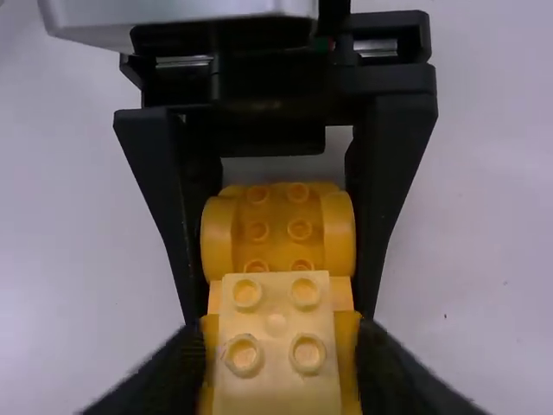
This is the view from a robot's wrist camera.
**What up/down adjustment of the end effector, in its own frame, centers it on the pale block at 276,324? Measure in mm.**
7 mm up.

